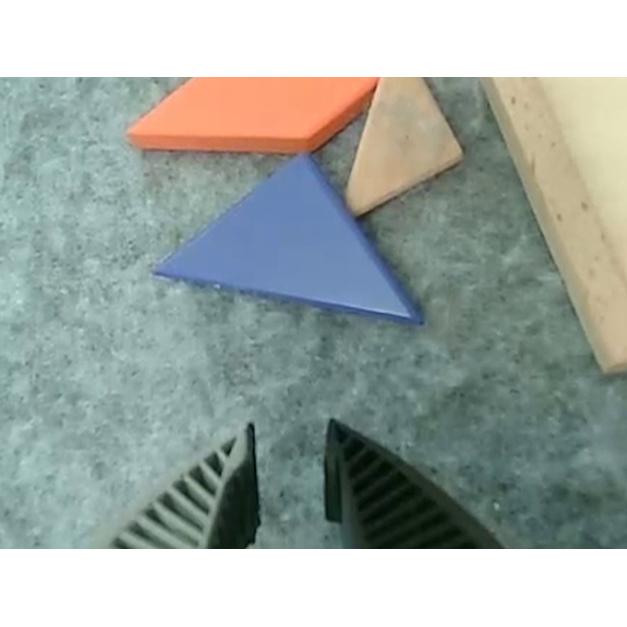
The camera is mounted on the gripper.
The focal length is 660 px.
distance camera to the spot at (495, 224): 16.0 cm
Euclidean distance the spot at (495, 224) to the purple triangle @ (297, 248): 4.8 cm
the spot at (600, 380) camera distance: 14.5 cm
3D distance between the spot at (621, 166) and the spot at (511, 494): 8.0 cm
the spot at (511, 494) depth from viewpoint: 14.2 cm
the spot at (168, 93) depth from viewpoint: 18.7 cm
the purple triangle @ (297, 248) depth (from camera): 15.5 cm
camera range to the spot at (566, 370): 14.7 cm
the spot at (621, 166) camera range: 15.4 cm
